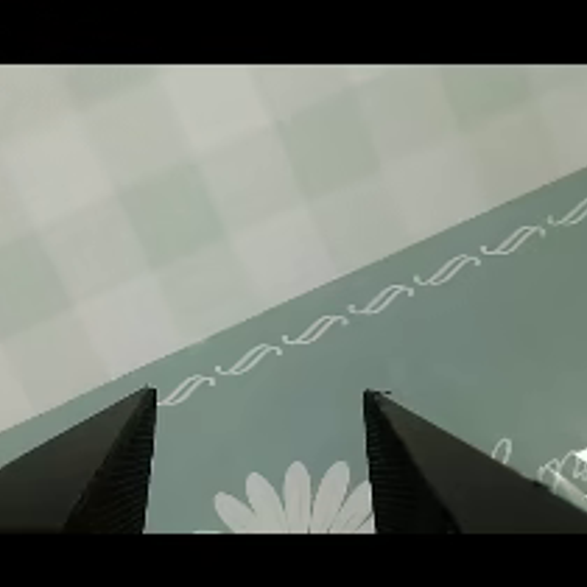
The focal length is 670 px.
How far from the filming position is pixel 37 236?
29.7 cm

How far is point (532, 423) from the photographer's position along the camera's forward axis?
336 mm

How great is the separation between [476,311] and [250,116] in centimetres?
14.0

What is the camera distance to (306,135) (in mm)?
305

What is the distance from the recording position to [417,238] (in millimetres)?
317

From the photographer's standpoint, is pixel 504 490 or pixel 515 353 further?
pixel 515 353

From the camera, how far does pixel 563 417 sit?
0.337 meters

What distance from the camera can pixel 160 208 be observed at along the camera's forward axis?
301mm

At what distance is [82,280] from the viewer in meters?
0.301

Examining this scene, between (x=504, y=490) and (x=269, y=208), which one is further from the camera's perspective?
(x=269, y=208)

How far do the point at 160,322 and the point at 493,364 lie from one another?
16.1cm

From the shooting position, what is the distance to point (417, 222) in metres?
0.316

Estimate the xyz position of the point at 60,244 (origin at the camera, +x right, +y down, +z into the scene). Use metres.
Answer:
(-0.105, -0.022, 0.298)

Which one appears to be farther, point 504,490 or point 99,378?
point 99,378

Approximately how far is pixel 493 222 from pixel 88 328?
0.195 meters

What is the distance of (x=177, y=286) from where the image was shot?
307 millimetres

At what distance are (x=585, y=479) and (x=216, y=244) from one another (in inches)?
8.65

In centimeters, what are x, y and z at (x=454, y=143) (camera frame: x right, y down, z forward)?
(7.4, -6.9, 31.4)

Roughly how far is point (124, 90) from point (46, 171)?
0.163ft

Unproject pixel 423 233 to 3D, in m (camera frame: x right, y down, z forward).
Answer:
(0.061, -0.028, 0.317)
